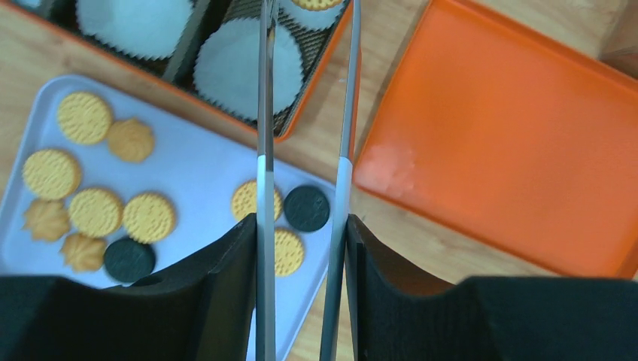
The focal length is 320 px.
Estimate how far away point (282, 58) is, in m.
0.284
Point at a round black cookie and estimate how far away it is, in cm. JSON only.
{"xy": [306, 206], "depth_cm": 31.2}
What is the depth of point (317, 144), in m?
0.318
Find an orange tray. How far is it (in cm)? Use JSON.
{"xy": [499, 153], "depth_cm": 32.7}
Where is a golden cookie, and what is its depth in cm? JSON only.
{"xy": [52, 172], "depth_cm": 29.6}
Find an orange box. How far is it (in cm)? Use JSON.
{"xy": [116, 56], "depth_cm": 25.0}
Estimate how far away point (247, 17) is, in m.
0.276
